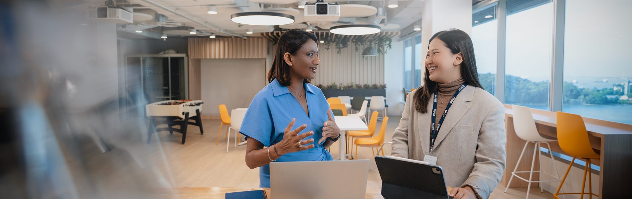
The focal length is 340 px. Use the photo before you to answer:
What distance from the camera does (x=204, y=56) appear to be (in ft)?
32.1

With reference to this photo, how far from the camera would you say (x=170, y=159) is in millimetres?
1336

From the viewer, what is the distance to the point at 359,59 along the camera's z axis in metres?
10.4

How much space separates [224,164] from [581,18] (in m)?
4.30

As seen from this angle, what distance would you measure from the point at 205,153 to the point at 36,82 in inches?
192

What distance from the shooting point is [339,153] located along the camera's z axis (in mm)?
4062

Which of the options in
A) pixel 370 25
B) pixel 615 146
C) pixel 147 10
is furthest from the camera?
pixel 147 10

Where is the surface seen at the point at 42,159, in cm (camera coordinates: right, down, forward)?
(-52, 11, 64)

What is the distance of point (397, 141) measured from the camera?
1.32 metres

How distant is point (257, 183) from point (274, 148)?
281 centimetres

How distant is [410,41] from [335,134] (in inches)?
367

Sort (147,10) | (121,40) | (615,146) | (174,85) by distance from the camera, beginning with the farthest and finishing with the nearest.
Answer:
(174,85), (147,10), (615,146), (121,40)

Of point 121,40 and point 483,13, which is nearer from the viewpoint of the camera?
point 121,40

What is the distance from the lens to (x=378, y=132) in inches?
286

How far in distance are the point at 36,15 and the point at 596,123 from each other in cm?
381

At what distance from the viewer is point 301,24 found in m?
7.21

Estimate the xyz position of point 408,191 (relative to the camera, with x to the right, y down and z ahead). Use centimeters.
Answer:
(24, 24, 88)

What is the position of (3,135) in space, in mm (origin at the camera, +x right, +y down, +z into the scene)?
(-506, 59, 545)

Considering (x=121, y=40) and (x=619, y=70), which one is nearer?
(x=121, y=40)

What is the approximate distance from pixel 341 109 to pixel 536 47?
281cm

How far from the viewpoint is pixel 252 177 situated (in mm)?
3855

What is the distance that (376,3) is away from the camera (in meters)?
6.04
